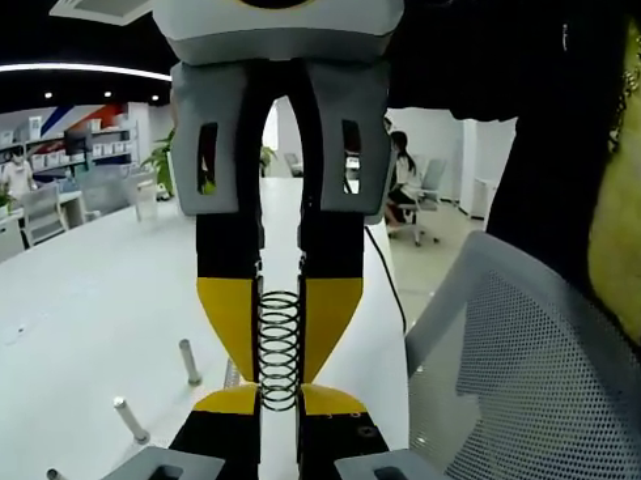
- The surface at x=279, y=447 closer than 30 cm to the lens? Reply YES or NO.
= YES
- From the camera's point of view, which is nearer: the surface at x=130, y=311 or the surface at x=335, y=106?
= surface at x=335, y=106
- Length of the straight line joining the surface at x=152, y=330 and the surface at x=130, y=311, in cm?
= 7.7
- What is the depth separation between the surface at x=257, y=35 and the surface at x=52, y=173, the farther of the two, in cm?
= 288.4
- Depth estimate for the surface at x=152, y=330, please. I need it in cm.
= 31.8
